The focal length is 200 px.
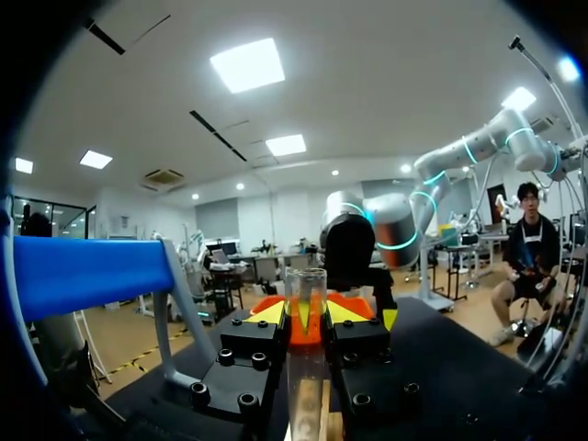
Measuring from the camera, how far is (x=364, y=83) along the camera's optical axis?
1.657 m

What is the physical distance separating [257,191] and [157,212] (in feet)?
9.467

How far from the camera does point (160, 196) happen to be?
3990mm

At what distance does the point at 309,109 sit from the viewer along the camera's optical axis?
218.1 centimetres

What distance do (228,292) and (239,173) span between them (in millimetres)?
2513

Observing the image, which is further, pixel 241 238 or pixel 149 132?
pixel 241 238

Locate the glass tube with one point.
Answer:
(305, 294)

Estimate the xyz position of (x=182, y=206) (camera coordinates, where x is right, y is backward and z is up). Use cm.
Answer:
(-372.6, -512.7, 73.8)

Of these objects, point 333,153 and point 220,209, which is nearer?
point 333,153

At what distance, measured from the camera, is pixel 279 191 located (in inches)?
210.65

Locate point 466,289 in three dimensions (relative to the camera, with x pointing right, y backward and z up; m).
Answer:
(2.431, -2.074, -0.894)

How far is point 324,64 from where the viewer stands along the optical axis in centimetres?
139.6

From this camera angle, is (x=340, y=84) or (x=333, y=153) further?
(x=333, y=153)

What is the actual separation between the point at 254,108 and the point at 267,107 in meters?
0.172

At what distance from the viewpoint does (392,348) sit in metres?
0.333

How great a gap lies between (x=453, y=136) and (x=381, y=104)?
6.265ft

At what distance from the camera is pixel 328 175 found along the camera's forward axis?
15.079 ft

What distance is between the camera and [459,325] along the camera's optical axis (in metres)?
0.323
